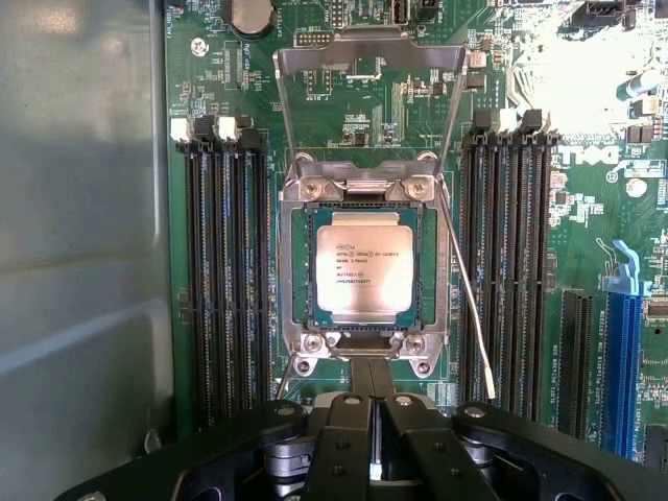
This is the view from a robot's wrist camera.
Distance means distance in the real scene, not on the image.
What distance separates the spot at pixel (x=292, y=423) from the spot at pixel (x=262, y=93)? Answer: about 14.3 cm
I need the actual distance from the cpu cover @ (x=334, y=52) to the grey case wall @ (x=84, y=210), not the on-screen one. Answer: about 9.6 cm
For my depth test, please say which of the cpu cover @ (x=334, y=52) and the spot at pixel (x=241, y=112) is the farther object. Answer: the spot at pixel (x=241, y=112)
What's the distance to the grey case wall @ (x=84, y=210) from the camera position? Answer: about 13.4 cm
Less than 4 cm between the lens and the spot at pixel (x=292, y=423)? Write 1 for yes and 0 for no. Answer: 0
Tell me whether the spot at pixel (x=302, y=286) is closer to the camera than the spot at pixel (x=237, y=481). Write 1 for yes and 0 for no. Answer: 0
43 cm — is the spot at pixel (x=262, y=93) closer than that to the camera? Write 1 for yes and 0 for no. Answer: 1
